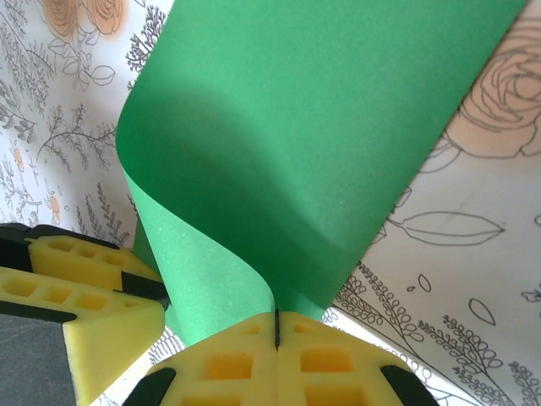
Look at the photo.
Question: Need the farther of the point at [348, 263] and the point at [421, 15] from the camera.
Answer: the point at [348, 263]

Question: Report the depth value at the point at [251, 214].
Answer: 10.5 cm

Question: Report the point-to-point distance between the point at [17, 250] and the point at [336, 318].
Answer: 13.6 cm

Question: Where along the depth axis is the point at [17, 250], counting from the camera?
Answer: 14.1 cm

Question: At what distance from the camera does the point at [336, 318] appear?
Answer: 10.1 cm

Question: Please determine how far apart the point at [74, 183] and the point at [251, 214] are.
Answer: 14.1 cm

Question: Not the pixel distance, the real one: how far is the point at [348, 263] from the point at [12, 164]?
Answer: 28.1 cm

